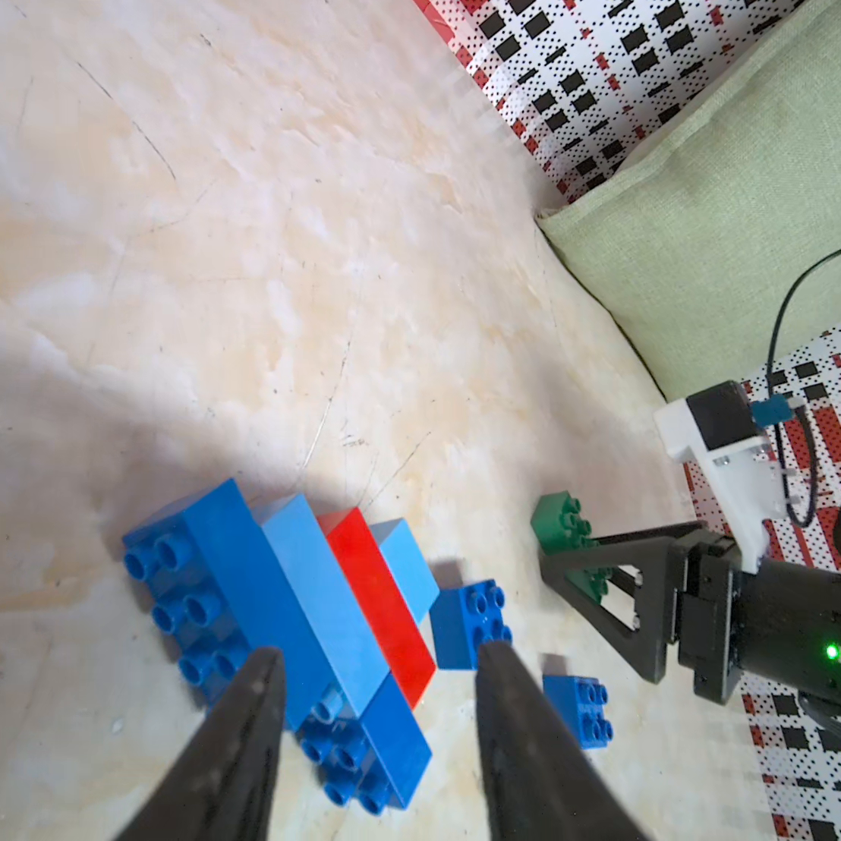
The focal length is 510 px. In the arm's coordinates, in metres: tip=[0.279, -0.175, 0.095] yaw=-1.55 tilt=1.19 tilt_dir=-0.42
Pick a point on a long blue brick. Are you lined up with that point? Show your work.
Long blue brick: pixel (200, 554)
Where the gripper would land if it went straight down: (158, 679)
Error right in the picture ≈ -0.010 m (as if seen from straight overhead; perspective puts the point's pixel right of the landing spot)
Error up in the picture ≈ 0.026 m
Picture right, in the arm's axes = (cos(yaw), sin(yaw)) = (cos(-1.55), sin(-1.55)) = (0.021, -1.000)
Picture up, in the arm's axes = (-sin(yaw), cos(yaw)) = (1.000, 0.021)
Move = error right × picture right + error up × picture up = -0.010 × (0.021, -1.000) + 0.026 × (1.000, 0.021) = (0.026, 0.011) m
Target = tip + move = (0.279, -0.175) + (0.026, 0.011) = (0.305, -0.164) m
Distance to move = √(0.026² + 0.011²) = 0.028 m
Lined up (within 0.02 m)? 0.028 ≥ 0.02, so no
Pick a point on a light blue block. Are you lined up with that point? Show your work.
Light blue block: pixel (287, 520)
Where the gripper would land if it went straight down: (158, 679)
Error right in the picture ≈ 0.016 m
Error up in the picture ≈ 0.040 m
Picture right, in the arm's axes = (cos(yaw), sin(yaw)) = (cos(-1.55), sin(-1.55)) = (0.021, -1.000)
Picture up, in the arm's axes = (-sin(yaw), cos(yaw)) = (1.000, 0.021)
Move = error right × picture right + error up × picture up = 0.016 × (0.021, -1.000) + 0.040 × (1.000, 0.021) = (0.040, -0.015) m
Target = tip + move = (0.279, -0.175) + (0.040, -0.015) = (0.319, -0.190) m
Distance to move = √(0.040² + (-0.015)²) = 0.043 m
Lined up (within 0.02 m)? 0.043 ≥ 0.02, so no
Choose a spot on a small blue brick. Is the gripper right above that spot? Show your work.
Small blue brick: pixel (373, 754)
Where the gripper would land if it went straight down: (158, 679)
Error right in the picture ≈ 0.059 m
Error up in the picture ≈ -0.018 m
Picture right, in the arm's axes = (cos(yaw), sin(yaw)) = (cos(-1.55), sin(-1.55)) = (0.021, -1.000)
Picture up, in the arm's axes = (-sin(yaw), cos(yaw)) = (1.000, 0.021)
Move = error right × picture right + error up × picture up = 0.059 × (0.021, -1.000) + (-0.018) × (1.000, 0.021) = (-0.017, -0.059) m
Target = tip + move = (0.279, -0.175) + (-0.017, -0.059) = (0.262, -0.234) m
Distance to move = √((-0.017)² + (-0.059)²) = 0.061 m
Lined up (within 0.02 m)? 0.061 ≥ 0.02, so no
